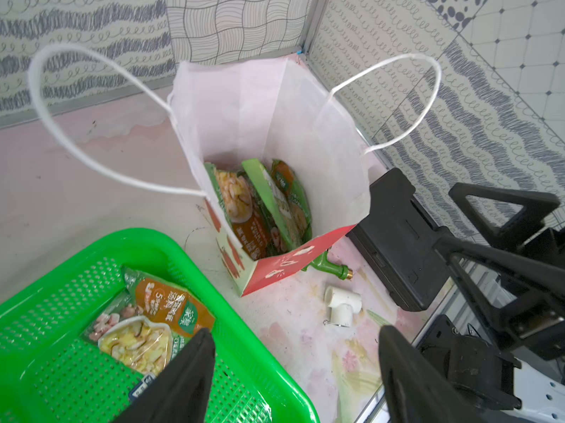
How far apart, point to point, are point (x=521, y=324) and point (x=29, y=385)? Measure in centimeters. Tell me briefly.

My estimate is 51.6 centimeters.

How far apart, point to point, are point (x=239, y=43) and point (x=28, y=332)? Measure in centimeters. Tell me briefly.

My estimate is 63.6 centimeters.

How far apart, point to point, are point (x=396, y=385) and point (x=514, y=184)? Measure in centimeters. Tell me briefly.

My estimate is 58.0 centimeters.

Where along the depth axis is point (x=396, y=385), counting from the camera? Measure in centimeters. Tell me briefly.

It's about 8.2 centimeters away.

